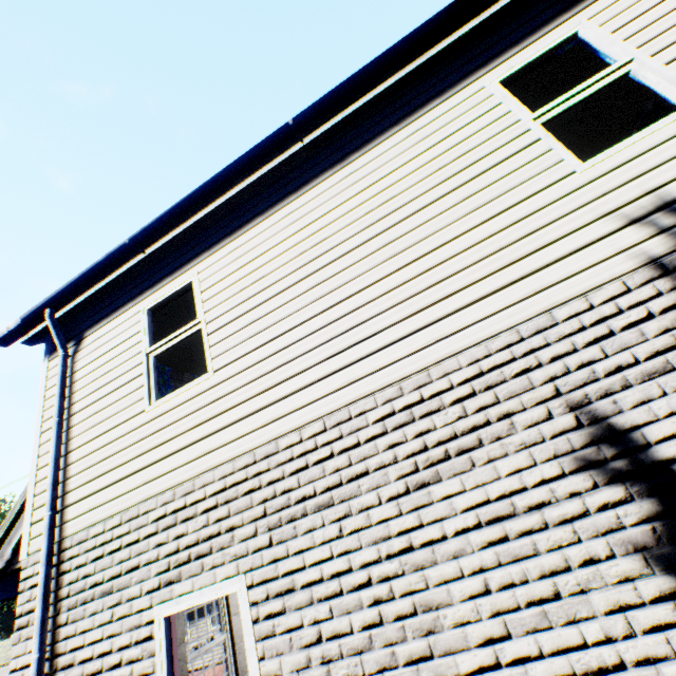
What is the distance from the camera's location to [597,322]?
2439 mm

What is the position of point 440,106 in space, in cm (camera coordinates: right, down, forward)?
(114, -257, 375)

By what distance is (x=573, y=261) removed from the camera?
265cm

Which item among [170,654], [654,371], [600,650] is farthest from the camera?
[170,654]

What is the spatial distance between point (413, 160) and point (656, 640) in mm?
4099

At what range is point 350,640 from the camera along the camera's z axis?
240 centimetres

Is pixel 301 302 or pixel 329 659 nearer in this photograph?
pixel 329 659

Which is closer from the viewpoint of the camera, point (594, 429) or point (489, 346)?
point (594, 429)

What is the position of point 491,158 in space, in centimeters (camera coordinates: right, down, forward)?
(148, -173, 326)

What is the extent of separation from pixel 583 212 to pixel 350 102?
9.31ft

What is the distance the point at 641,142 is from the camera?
8.98 feet

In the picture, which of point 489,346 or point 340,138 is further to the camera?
point 340,138

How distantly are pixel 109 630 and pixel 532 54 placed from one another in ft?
23.2

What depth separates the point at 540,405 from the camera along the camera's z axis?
2.41 m

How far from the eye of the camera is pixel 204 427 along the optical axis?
3586mm

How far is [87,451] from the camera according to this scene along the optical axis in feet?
13.8

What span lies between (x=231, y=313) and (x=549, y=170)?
349 cm

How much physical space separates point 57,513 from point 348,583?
374 centimetres

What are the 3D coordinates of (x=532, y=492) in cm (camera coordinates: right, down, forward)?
(130, 103, 226)

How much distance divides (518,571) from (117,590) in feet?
12.0

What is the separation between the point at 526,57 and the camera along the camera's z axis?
11.4 feet

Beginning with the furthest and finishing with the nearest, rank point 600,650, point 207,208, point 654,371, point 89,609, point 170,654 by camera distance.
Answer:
point 207,208
point 89,609
point 170,654
point 654,371
point 600,650

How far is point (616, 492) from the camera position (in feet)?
6.86
